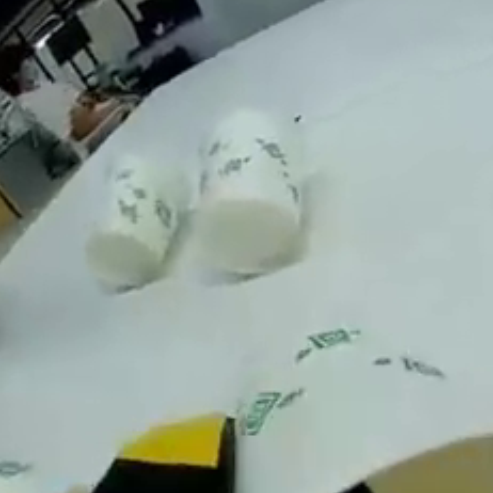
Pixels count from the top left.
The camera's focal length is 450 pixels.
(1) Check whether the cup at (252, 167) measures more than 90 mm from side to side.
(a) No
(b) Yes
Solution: a
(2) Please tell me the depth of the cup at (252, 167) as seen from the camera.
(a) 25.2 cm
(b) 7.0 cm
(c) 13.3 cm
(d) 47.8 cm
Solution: a
